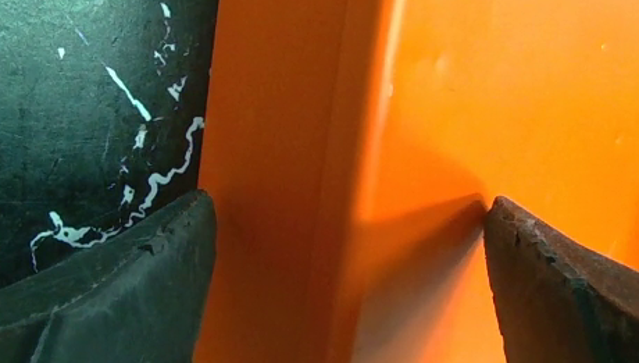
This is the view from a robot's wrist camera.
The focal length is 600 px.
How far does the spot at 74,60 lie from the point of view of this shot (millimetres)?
About 138 millimetres.
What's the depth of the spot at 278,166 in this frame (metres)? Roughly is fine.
About 0.13 metres.
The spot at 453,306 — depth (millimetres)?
About 146 millimetres.
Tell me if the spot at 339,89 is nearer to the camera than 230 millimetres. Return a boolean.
True
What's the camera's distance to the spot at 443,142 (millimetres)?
About 128 millimetres.
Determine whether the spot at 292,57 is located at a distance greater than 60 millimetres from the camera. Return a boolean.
True
